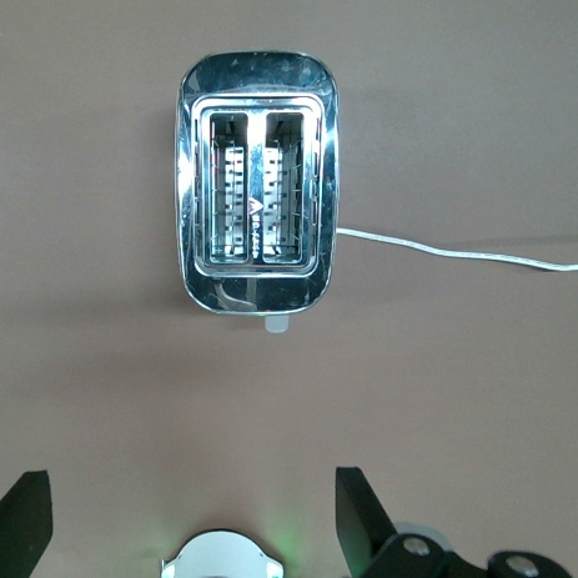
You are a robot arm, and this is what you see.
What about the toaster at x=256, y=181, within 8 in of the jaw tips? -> Nope.
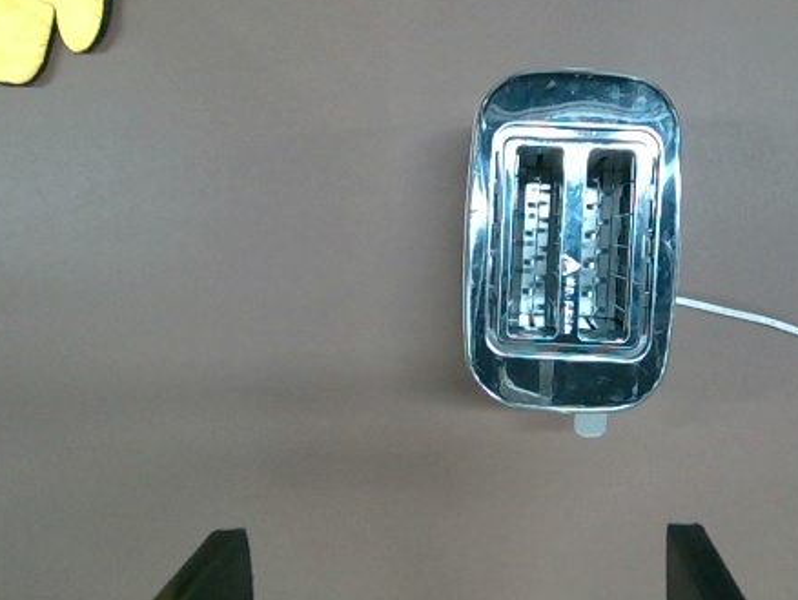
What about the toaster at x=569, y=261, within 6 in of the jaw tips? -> Nope.
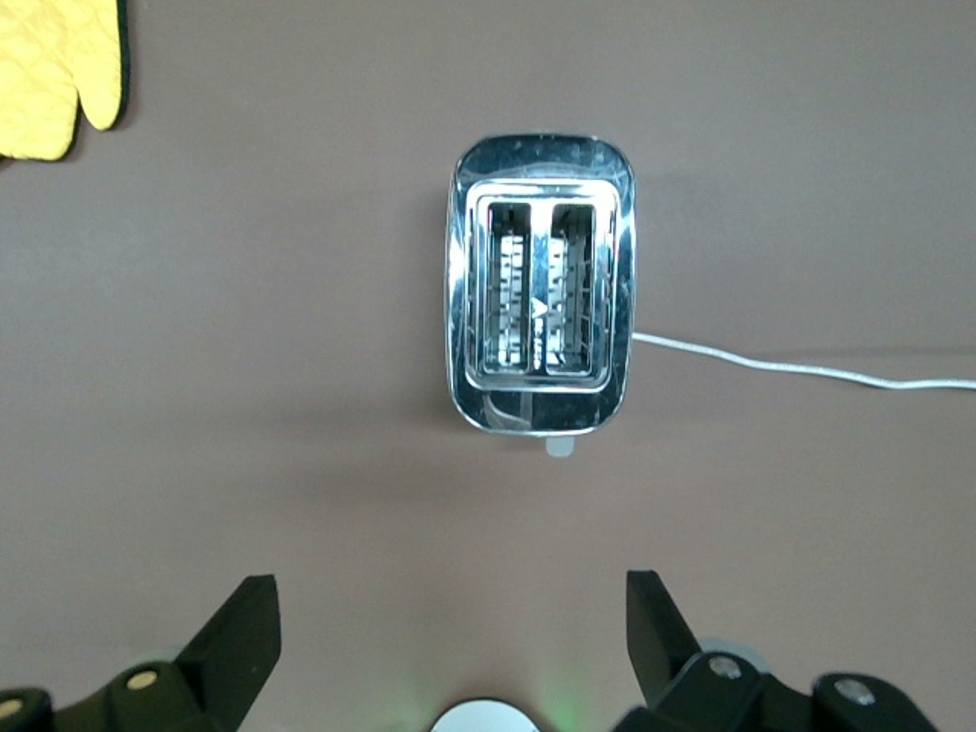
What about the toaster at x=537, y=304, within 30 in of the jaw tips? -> Yep.
